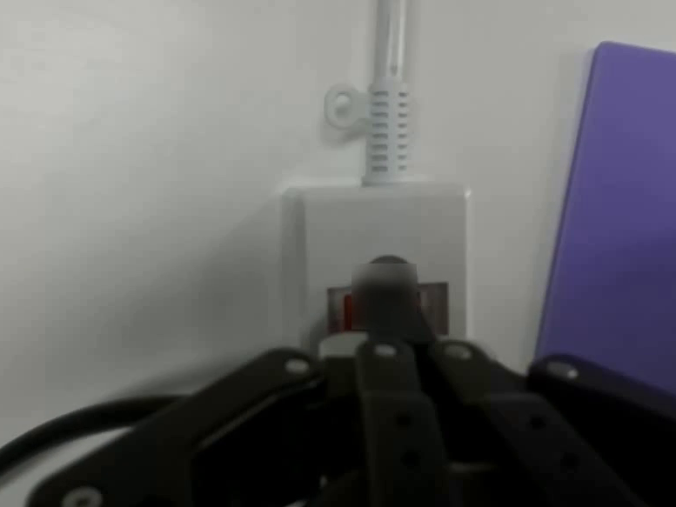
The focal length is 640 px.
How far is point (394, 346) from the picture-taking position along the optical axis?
0.434ft

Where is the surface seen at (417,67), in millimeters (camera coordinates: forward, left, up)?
(210, -25, 60)

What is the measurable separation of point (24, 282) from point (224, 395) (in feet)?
0.39

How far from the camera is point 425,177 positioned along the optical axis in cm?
21.4

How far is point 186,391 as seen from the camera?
0.682 feet

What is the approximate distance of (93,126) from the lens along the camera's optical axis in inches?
7.66

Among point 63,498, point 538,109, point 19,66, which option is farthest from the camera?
point 538,109

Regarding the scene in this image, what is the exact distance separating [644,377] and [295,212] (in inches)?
5.30

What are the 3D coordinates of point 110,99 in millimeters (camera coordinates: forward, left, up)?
(195, 72, 49)

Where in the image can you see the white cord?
(393, 16)

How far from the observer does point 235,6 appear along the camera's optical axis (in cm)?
19.8

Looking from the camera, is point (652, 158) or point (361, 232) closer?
point (361, 232)

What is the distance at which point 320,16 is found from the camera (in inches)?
8.00

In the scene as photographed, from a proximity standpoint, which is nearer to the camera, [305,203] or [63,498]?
[63,498]

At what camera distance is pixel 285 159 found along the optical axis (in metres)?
0.21

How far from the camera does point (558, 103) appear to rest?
0.22m

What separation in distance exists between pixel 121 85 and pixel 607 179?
16.2 centimetres

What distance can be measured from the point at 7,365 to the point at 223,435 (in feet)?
0.44
